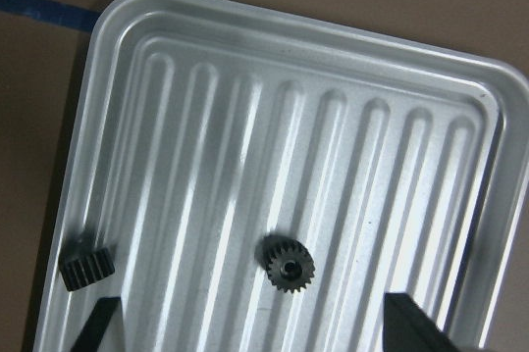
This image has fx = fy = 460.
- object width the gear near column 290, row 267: 2 centimeters
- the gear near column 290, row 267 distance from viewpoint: 21 centimeters
